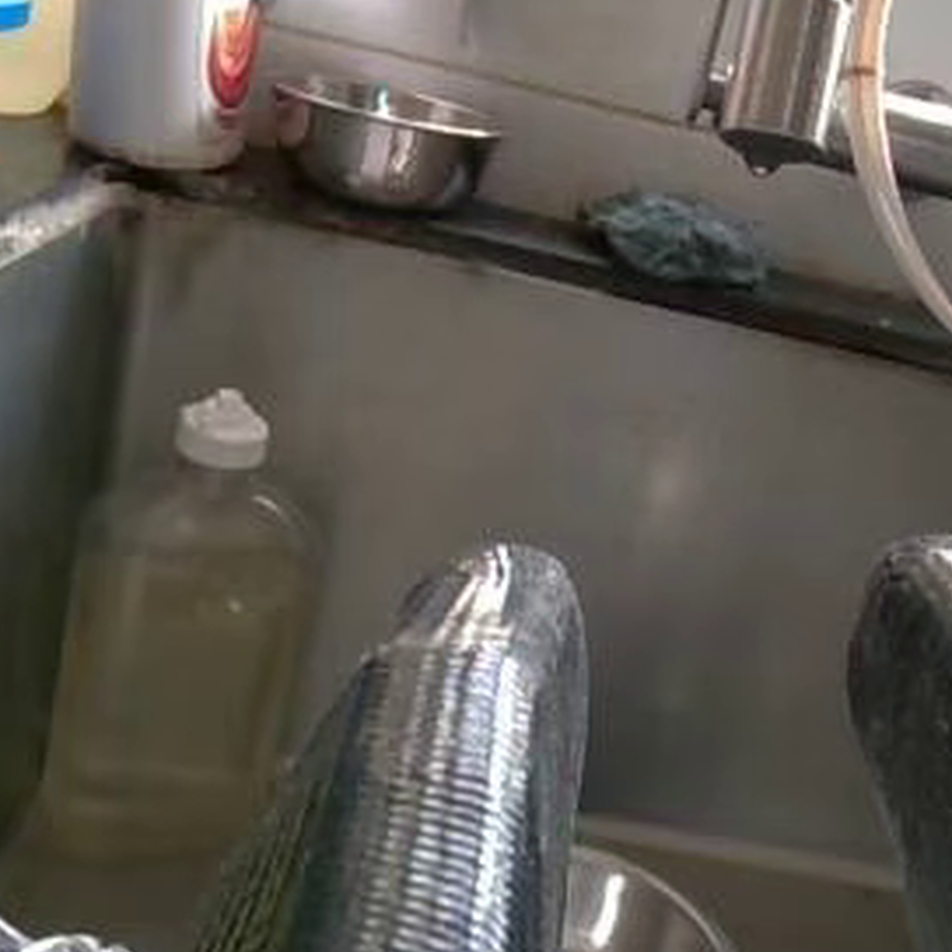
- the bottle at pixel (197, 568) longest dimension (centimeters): 17.0
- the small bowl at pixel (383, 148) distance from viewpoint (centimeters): 48.8
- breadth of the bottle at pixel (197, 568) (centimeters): 7.9
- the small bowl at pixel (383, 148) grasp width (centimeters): 7.4
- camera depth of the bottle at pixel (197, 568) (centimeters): 47.1
